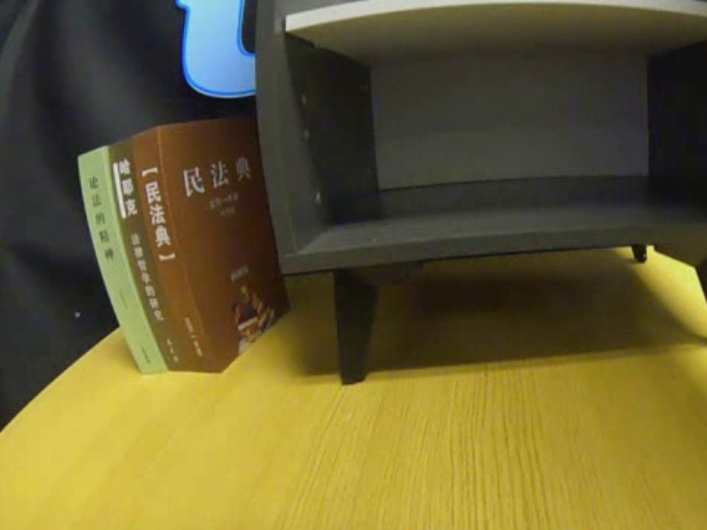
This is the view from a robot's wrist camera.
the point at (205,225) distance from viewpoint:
48.3 centimetres.
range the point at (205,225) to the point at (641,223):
40.8 centimetres.
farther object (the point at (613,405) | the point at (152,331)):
The point at (152,331).
